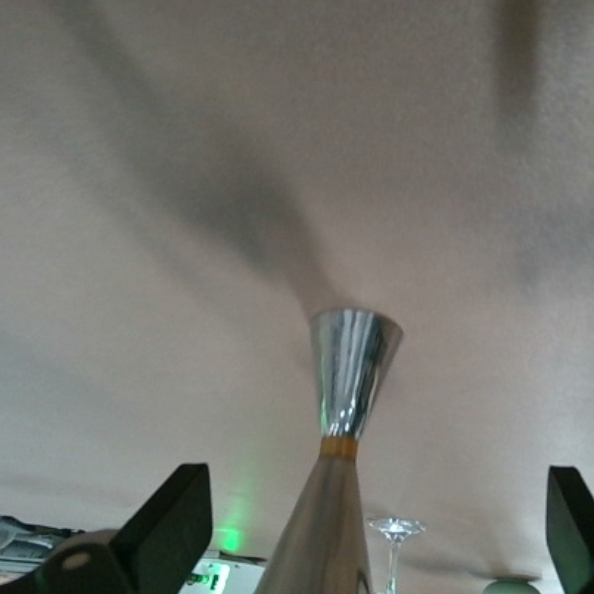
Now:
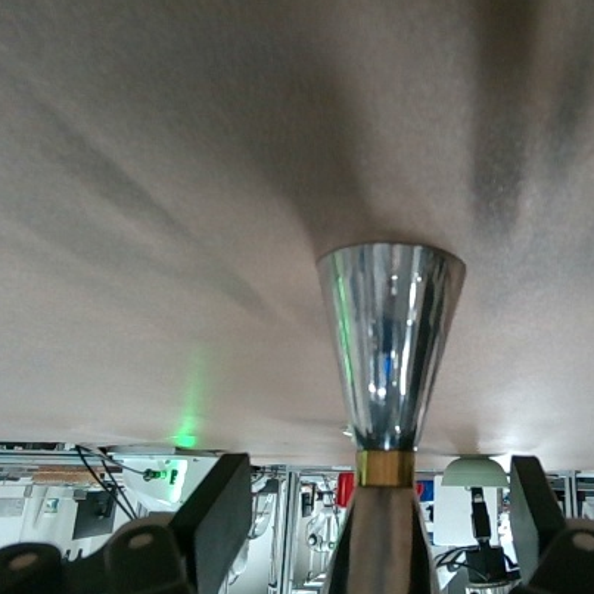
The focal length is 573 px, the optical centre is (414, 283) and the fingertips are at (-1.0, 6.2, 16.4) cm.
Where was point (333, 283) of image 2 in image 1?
[317, 334]
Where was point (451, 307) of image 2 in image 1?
[392, 354]
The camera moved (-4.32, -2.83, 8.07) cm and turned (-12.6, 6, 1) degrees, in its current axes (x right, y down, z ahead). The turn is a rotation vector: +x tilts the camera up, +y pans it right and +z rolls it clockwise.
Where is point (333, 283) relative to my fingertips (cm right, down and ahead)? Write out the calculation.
Same point in image 1: (317, 334)
Lens distortion: small
With the camera's turn undone = (317, 334) rotated by (12.6, -6, -1) degrees = (253, 209)
Parallax in x = 253 − 333 = -80 px
Pixels from centre = 253 − 414 = -161 px
Depth = (focal length × move right − pixels from centre × move ahead) / parallax = (573 × (-4.32) − (-161) × 8.07) / (-80) = (-2475.36 − (-1299.27)) / (-80) = -1176.09 / (-80) = 14.7 cm
Right of the camera = (x − centre x) × depth / focal length = (333 − 414) × 14.7 / 573 = -2.1 cm
Down from the camera = (y − centre y) × depth / focal length = (283 − 283) × 14.7 / 573 = 0.0 cm
From the fingertips = (right, down, depth) − fingertips = (-2.1, 0.0, 14.7) − (-1.0, 6.2, 16.4) = (-1.1, -6.2, -1.7) cm
Between the fingers? no
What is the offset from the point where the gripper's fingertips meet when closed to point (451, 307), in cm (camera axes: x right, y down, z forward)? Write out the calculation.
Same point in image 1: (392, 354)
Lens distortion: small
With the camera's turn undone = (392, 354) rotated by (12.6, -6, -1) degrees = (332, 228)
Parallax in x = 332 − 451 = -119 px
Pixels from centre = 332 − 414 = -82 px
Depth = (focal length × move right − pixels from centre × move ahead) / parallax = (573 × (-4.32) − (-82) × 8.07) / (-119) = (-2475.36 − (-661.74)) / (-119) = -1813.62 / (-119) = 15.2 cm
Right of the camera = (x − centre x) × depth / focal length = (451 − 414) × 15.2 / 573 = 1.0 cm
Down from the camera = (y − centre y) × depth / focal length = (307 − 283) × 15.2 / 573 = 0.6 cm
From the fingertips = (right, down, depth) − fingertips = (1.0, 0.6, 15.2) − (-1.0, 6.2, 16.4) = (2.0, -5.6, -1.2) cm
Between the fingers? no
